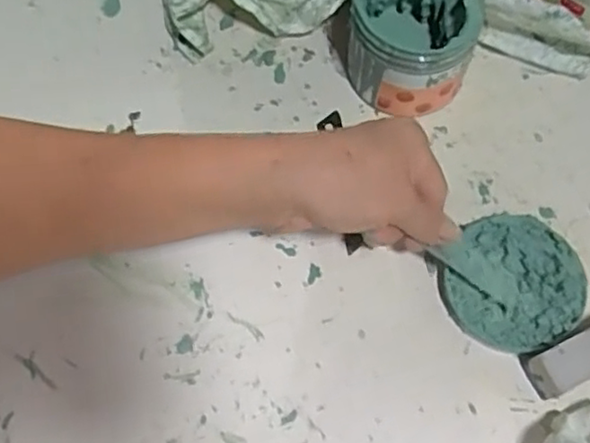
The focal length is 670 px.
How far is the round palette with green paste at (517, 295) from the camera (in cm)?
40.4
